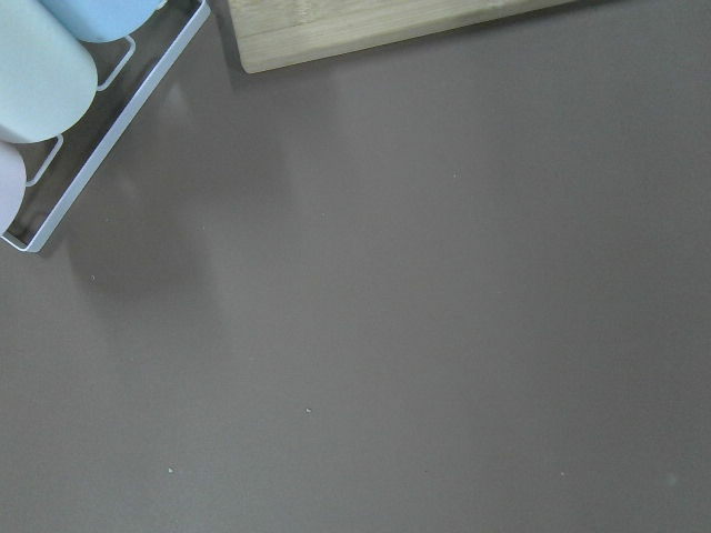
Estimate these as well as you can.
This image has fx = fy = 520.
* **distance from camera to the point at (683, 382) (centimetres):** 37
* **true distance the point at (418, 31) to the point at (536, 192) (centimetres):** 14
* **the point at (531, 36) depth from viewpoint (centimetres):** 38
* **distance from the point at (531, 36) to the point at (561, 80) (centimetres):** 4
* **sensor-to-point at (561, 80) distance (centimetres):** 38
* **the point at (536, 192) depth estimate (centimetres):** 38
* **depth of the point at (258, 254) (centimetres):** 38
